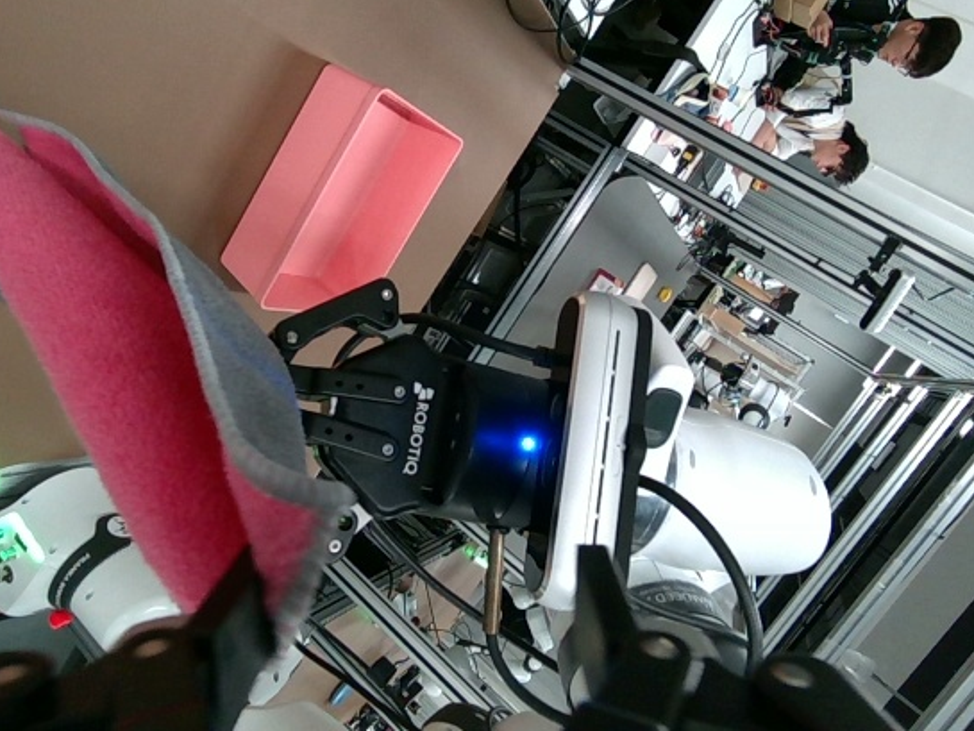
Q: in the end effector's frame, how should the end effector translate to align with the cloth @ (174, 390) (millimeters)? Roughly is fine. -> Left by 67 millimeters, up by 40 millimeters
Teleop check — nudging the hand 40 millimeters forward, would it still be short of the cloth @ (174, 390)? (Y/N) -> N
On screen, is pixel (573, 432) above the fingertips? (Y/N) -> Y
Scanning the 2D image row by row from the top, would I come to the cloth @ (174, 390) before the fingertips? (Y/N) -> Y
